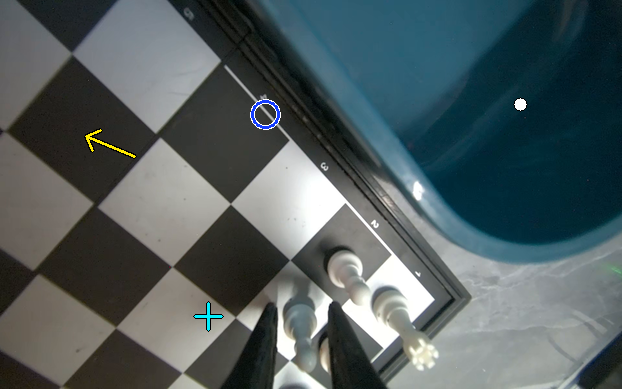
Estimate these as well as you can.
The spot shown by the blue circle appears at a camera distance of 8.7 cm.
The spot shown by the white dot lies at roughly 11.3 cm from the camera.
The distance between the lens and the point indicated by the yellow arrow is 8.1 cm.
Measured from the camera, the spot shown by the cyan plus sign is 9.8 cm away.
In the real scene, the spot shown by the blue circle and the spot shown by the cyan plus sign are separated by 8.7 cm, point to point.
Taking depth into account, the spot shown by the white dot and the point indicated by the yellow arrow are 19.7 cm apart.
